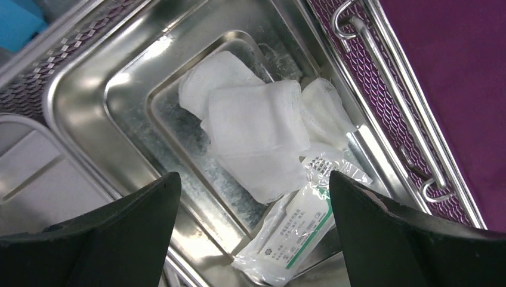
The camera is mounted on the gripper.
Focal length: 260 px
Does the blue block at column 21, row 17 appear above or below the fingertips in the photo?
Above

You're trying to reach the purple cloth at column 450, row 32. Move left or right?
Right

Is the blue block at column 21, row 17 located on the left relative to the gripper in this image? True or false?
True

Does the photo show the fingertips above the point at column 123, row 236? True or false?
True

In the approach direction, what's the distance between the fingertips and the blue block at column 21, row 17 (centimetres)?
8.9cm

